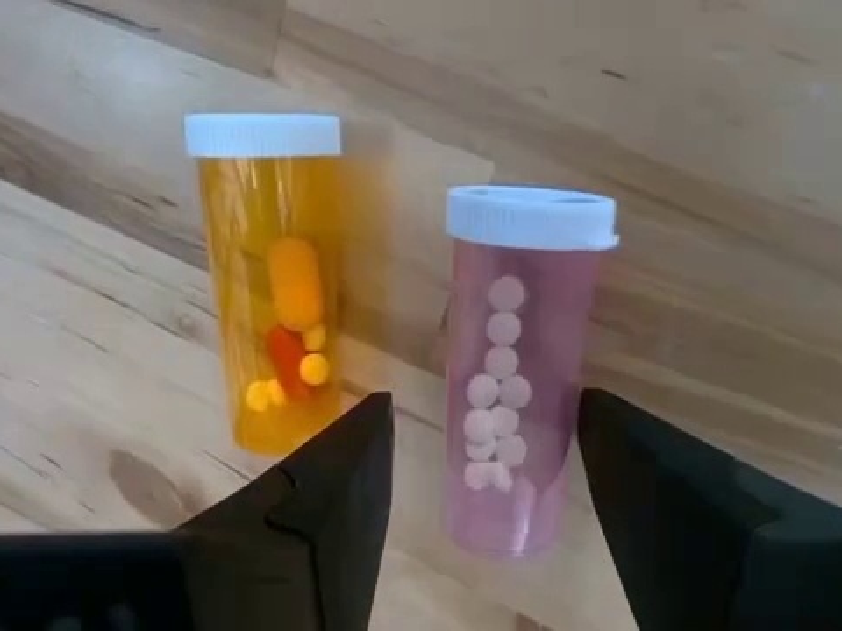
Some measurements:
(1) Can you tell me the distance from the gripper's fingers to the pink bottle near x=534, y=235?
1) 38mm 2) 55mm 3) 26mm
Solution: 1) 38mm
